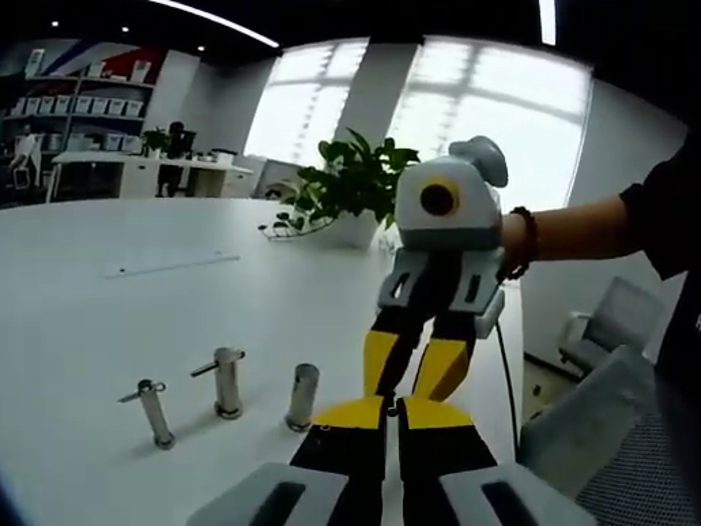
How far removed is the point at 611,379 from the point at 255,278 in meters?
0.55

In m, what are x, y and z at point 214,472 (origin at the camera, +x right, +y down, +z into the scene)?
(-0.109, 0.153, 0.156)

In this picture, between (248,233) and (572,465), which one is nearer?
(572,465)

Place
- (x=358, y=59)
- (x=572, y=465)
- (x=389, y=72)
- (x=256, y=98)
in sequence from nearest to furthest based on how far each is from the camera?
(x=572, y=465)
(x=389, y=72)
(x=358, y=59)
(x=256, y=98)

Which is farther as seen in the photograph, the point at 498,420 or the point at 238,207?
the point at 238,207

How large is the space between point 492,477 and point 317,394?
253mm

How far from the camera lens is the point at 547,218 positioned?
24.8 centimetres

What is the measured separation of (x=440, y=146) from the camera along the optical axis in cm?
239.7

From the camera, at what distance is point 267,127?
3793 mm

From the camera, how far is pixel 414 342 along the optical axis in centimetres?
17.5

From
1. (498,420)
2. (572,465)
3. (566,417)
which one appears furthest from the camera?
(498,420)

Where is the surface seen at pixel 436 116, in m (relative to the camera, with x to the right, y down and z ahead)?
(0.770, -1.391, 2.387)

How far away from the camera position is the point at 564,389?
1665 mm

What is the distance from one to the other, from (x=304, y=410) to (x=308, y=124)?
367.0 cm

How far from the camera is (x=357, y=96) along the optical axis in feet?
9.17

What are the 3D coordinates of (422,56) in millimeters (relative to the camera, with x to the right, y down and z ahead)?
(678, -2180, 2398)

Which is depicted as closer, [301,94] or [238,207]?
[238,207]

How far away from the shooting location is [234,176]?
9.975ft

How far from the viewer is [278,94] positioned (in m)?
3.68

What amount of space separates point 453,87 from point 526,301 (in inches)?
82.19

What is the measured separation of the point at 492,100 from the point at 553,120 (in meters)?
0.59

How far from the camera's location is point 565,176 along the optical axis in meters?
1.81

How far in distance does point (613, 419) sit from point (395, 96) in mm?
3025
